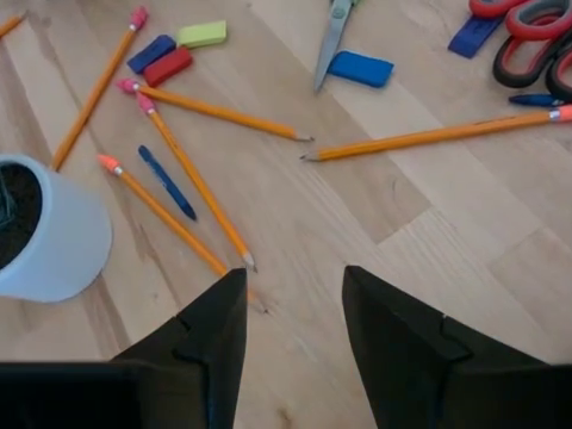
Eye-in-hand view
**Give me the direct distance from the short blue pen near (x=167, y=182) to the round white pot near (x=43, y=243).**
About 10.4 cm.

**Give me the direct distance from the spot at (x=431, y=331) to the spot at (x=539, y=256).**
About 22.8 cm.

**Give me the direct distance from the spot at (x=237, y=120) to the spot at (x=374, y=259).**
About 15.7 cm.

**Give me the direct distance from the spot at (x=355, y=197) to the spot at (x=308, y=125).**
About 7.2 cm.

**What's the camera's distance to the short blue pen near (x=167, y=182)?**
30.9 cm from the camera.

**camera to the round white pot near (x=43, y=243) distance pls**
Close to 23.7 cm.

